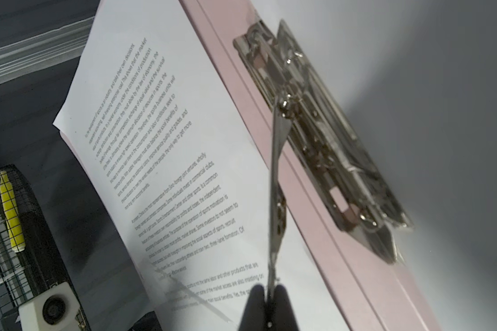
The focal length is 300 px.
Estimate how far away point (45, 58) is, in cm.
64.0
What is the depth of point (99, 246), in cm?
61.4
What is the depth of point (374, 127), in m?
0.08
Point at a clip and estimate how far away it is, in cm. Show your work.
Position in the image: (320, 148)
Opposite edges: (251, 26), (396, 260)
Size in pixels = √((396 − 251)² + (260 − 26)²) = 275 px
Actual size ≈ 8.8 cm
Distance from the camera = focal length × actual size / size in pixels = 300 × 8.8 / 275 = 9.6 cm
